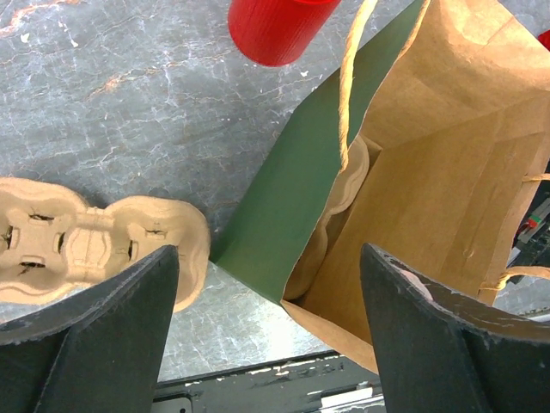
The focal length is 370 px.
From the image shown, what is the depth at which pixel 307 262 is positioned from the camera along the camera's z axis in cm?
41.9

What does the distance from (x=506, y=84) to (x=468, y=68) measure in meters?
0.028

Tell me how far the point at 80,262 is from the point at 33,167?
0.444 feet

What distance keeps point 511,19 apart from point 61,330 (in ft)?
0.919

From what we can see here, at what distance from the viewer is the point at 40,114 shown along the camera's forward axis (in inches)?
15.29

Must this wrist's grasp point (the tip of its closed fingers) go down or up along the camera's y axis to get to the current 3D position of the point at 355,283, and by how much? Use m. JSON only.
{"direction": "down", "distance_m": 0.050}

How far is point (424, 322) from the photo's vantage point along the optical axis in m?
0.085

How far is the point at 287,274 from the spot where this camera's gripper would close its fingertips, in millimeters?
35

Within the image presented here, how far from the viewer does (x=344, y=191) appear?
436 mm

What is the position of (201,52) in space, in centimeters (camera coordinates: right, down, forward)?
(-8.8, -18.4, 44.1)

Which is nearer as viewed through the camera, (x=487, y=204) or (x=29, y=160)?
(x=487, y=204)

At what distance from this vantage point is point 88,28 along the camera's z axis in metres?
0.407

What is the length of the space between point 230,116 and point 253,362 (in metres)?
0.292

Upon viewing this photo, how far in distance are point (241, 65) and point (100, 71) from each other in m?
0.162

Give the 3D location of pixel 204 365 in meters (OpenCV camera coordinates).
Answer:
(-0.080, 0.179, 0.418)

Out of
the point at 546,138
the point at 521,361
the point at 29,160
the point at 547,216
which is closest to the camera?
the point at 521,361

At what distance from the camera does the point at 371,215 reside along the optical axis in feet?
1.242

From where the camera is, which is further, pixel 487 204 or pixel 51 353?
pixel 487 204

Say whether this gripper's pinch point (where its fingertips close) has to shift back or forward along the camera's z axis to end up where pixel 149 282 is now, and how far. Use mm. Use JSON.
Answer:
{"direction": "back", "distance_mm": 37}

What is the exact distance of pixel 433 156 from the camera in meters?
0.332

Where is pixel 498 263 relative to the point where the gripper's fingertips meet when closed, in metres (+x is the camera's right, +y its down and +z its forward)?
(0.132, 0.014, 0.065)

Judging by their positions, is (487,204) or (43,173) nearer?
(487,204)

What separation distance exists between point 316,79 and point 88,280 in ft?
1.160

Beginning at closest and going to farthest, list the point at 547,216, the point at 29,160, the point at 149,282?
the point at 149,282 → the point at 547,216 → the point at 29,160

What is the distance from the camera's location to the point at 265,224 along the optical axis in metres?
0.265

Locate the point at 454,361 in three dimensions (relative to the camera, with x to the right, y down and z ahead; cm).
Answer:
(3.5, 3.0, 7.2)

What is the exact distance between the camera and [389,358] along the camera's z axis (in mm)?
111
